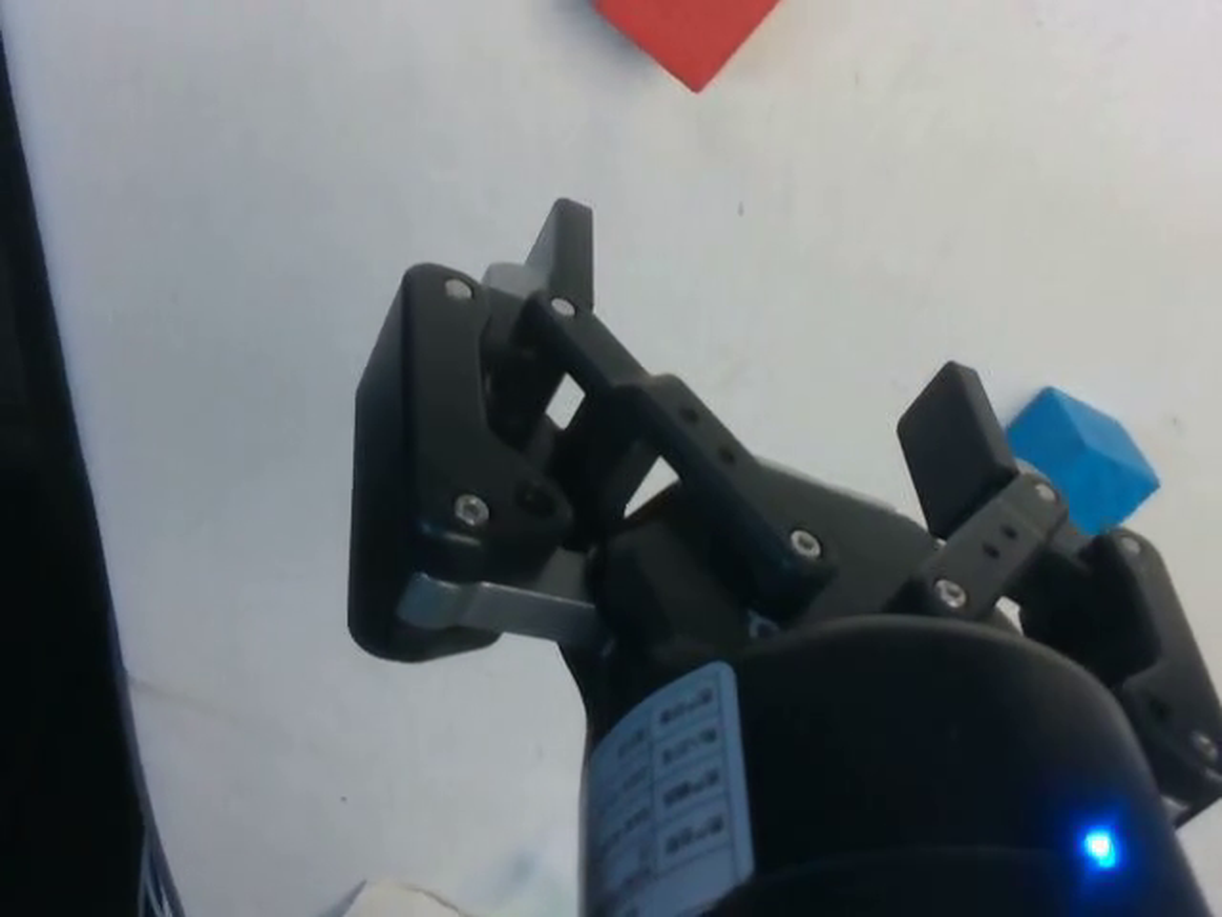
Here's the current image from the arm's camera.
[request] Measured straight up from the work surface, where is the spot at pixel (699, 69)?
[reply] roughly 0.05 m
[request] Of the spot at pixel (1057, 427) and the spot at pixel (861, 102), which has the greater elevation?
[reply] the spot at pixel (1057, 427)
